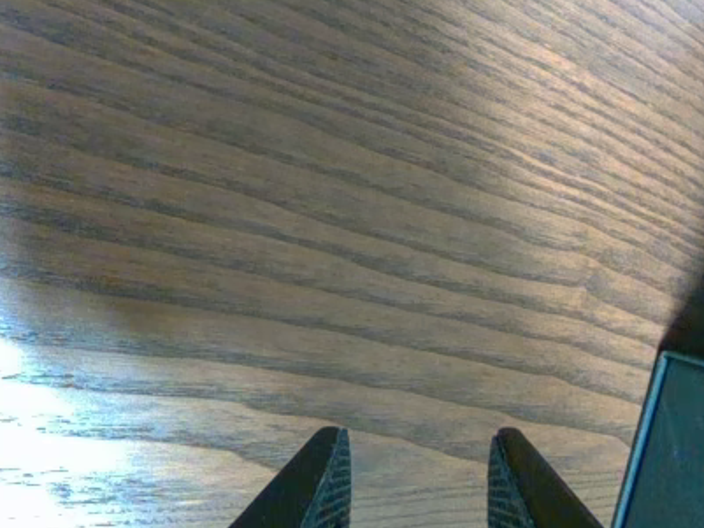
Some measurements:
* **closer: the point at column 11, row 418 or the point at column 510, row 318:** The point at column 11, row 418
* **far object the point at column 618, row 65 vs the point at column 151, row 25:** The point at column 618, row 65
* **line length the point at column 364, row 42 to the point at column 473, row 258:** 0.070 meters
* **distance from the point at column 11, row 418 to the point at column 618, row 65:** 0.200 meters
